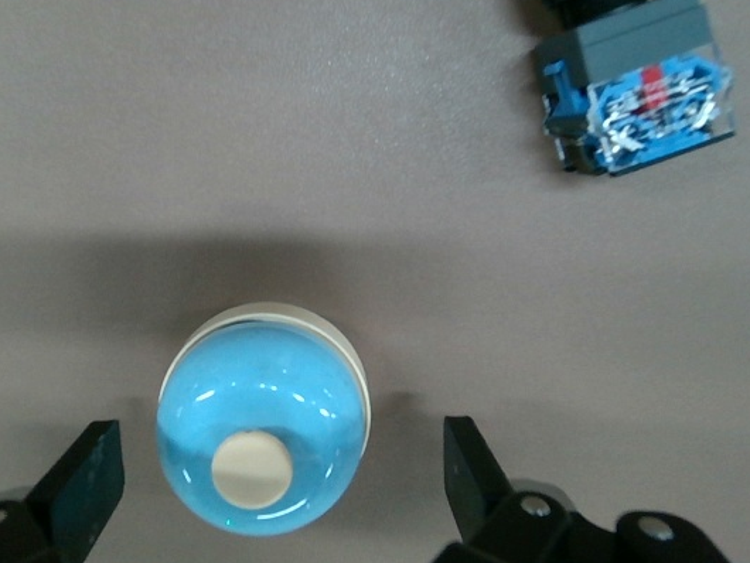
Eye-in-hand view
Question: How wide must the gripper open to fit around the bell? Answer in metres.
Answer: 0.058

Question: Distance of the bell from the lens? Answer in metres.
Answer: 0.133

